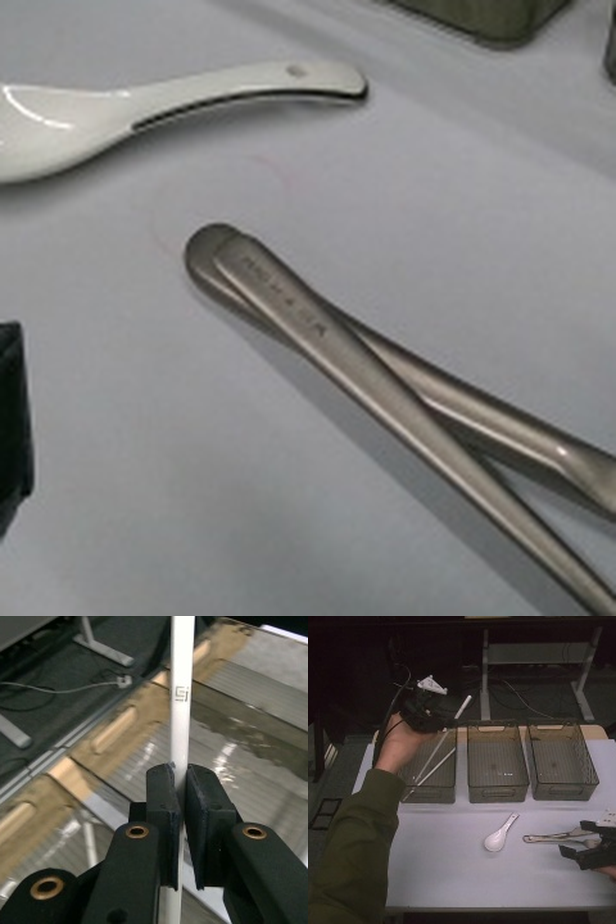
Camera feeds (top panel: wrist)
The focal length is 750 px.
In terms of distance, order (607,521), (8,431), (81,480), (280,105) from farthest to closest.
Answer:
(280,105)
(81,480)
(607,521)
(8,431)

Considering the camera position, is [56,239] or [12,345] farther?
[56,239]

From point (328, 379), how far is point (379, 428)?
0.016 metres

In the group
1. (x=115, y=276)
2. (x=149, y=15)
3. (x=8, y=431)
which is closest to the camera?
(x=8, y=431)

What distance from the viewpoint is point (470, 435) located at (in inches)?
5.95

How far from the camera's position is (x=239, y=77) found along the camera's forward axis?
8.79 inches

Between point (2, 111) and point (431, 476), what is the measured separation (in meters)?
0.175

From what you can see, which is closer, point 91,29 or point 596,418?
point 596,418

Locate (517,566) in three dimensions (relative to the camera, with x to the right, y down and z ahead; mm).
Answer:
(38, 47, 138)

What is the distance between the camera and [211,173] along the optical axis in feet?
0.691

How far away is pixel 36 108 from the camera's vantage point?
0.233 meters

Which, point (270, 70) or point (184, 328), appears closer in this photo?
point (184, 328)

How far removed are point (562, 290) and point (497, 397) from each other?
32 mm

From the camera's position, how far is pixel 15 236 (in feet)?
0.682

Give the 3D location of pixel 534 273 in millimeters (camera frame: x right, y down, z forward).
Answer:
(53, -8, 175)

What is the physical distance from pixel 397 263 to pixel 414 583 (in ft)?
0.249

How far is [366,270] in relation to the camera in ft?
0.599

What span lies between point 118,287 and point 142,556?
2.77 inches

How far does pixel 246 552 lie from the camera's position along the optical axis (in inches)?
5.77

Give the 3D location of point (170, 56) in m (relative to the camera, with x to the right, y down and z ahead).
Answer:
(-0.046, -0.084, 0.247)

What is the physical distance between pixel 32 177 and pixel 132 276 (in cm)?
5.4

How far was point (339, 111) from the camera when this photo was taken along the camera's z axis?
0.218 meters

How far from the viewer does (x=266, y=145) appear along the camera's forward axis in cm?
21.3
